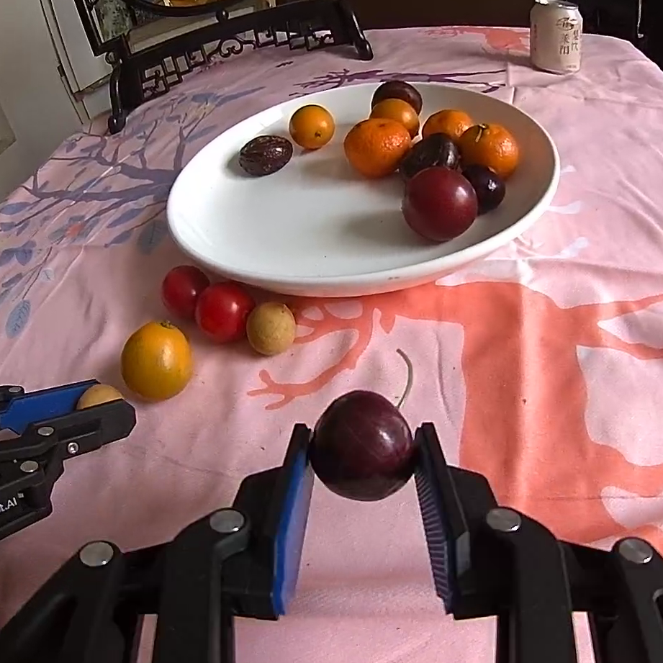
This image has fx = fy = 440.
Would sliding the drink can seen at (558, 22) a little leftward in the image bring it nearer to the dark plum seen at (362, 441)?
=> yes
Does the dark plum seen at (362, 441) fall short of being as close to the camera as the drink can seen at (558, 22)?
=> no
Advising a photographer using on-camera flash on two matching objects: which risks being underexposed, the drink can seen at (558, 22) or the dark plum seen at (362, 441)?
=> the drink can
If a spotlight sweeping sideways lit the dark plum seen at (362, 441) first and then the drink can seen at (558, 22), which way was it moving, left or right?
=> right
